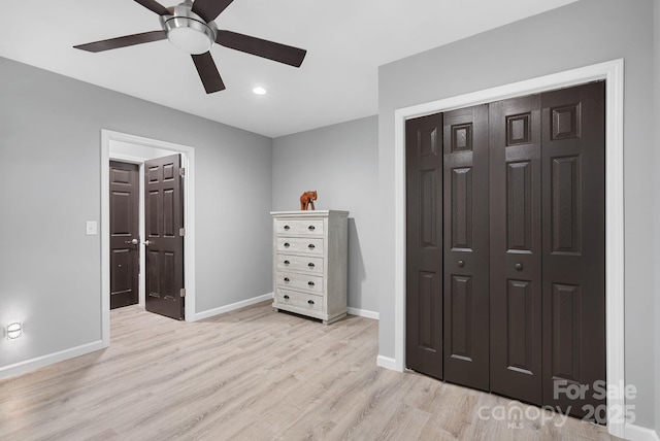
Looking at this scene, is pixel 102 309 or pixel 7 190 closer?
pixel 7 190

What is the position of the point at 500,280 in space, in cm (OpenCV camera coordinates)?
(114, 40, 216)

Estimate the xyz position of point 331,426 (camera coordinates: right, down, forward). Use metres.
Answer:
(0.01, 1.22, 1.91)

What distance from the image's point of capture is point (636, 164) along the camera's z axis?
1735mm

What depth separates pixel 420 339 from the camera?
2.50m

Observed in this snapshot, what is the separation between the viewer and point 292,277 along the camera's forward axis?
4.07m

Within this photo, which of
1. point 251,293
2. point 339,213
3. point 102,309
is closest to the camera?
point 102,309

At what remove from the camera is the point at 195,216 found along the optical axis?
3.94 metres

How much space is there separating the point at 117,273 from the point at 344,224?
328 centimetres

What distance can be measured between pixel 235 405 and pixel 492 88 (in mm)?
2729

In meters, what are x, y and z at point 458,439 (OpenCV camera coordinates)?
(0.71, 1.21, 1.77)

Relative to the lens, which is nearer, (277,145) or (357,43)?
(357,43)

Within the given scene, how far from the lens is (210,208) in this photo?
4.12 metres

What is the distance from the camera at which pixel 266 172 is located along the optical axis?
4918 mm

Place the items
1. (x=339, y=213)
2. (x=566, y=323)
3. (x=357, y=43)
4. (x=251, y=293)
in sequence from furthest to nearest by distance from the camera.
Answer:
(x=251, y=293) > (x=339, y=213) > (x=357, y=43) > (x=566, y=323)

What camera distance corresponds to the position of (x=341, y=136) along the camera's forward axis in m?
4.29

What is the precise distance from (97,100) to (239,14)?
76.3 inches

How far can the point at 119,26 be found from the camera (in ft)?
6.97

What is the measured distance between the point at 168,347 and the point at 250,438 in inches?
66.6

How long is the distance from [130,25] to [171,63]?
52cm

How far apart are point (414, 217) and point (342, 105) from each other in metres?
1.79

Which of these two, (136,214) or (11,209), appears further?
(136,214)

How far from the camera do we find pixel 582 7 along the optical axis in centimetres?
190
